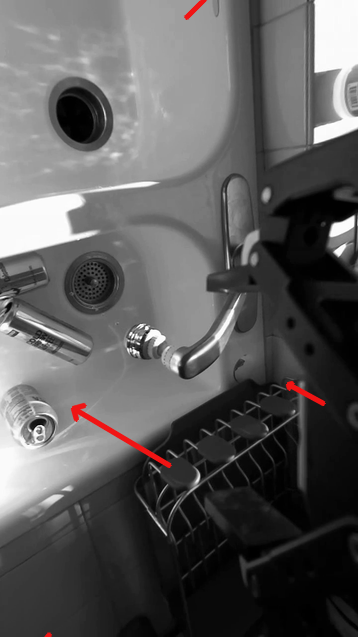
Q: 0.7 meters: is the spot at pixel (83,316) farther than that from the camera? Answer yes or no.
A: no
